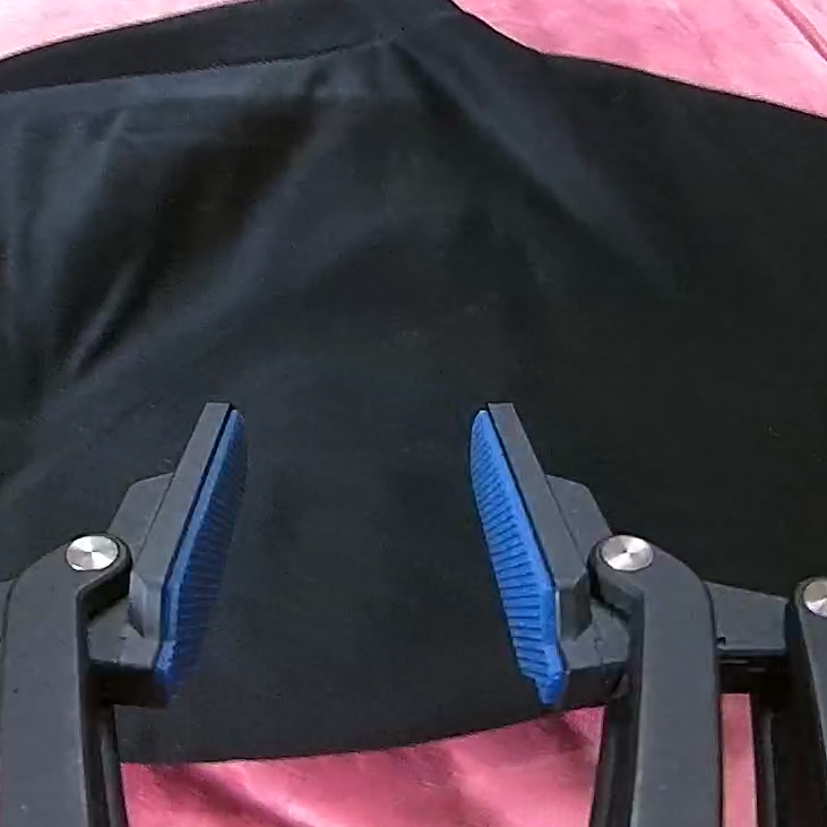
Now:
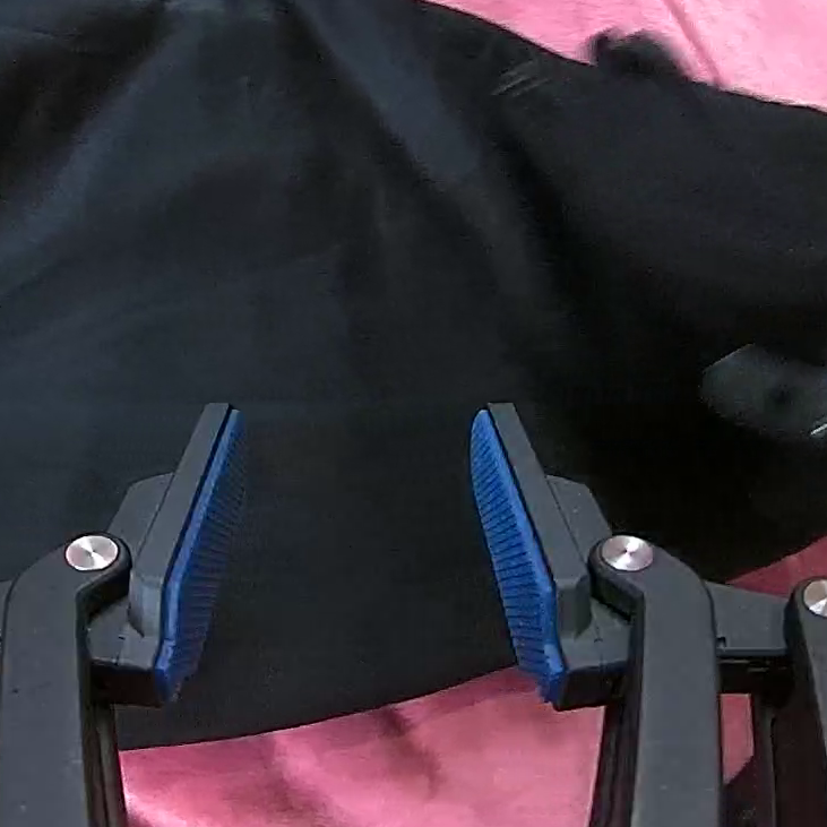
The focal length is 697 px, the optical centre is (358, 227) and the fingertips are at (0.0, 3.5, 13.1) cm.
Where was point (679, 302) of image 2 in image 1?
[820, 312]
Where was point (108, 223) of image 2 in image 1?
[281, 293]
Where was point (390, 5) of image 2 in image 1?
[520, 64]
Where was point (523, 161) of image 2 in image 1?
[664, 193]
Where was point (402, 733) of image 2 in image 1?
[576, 748]
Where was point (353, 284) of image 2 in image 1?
[514, 327]
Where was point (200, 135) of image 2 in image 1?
[359, 208]
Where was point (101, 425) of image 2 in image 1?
[281, 471]
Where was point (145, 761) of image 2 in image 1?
[323, 777]
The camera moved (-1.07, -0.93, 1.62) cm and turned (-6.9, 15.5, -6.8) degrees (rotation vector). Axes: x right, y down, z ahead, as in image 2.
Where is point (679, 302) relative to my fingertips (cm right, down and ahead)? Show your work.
In image 1: (820, 312)
Lens distortion: too large to triangulate
Estimated depth ≈ 21.2 cm
Right of the camera ≈ 10.6 cm
Down from the camera ≈ 2.5 cm
From the fingertips = (right, down, depth) - fingertips = (10.6, 2.5, 21.2) - (0.0, 3.5, 13.1) = (10.6, -1.0, 8.1) cm
Is that point where the fingertips would close? no
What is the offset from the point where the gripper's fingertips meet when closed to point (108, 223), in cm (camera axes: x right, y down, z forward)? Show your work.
In image 1: (281, 293)
Lens distortion: small
Corrected for the turn = (281, 293) rotated by (6.9, -15.5, 6.8) degrees = (77, 188)
Disparity in y = 188 - 223 = -35 px
Pixels from centre = 188 - 227 = -39 px
Depth = (focal length × move down - pixels from centre × move ahead) / disparity = (697 × (-0.93) - (-39) × 1.62) / (-35) = (-648.21 - (-63.18)) / (-35) = -585.03 / (-35) = 16.7 cm
Right of the camera ≈ -6.3 cm
Down from the camera ≈ -0.1 cm
From the fingertips = (right, down, depth) - fingertips = (-6.3, -0.1, 16.7) - (0.0, 3.5, 13.1) = (-6.3, -3.6, 3.6) cm
Is that point where the fingertips would close? no
